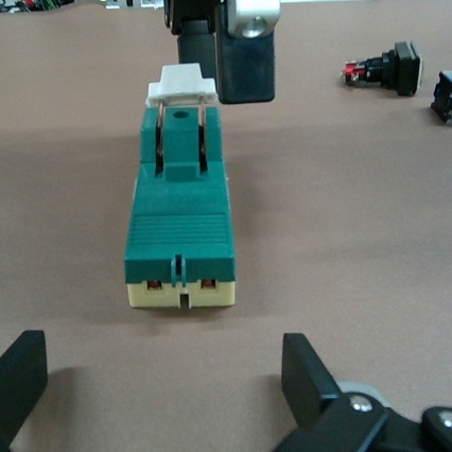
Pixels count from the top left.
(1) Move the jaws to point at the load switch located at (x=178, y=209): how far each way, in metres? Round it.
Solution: 0.00 m to the right, 0.06 m up
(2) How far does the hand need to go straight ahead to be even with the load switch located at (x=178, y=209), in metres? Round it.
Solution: around 0.02 m
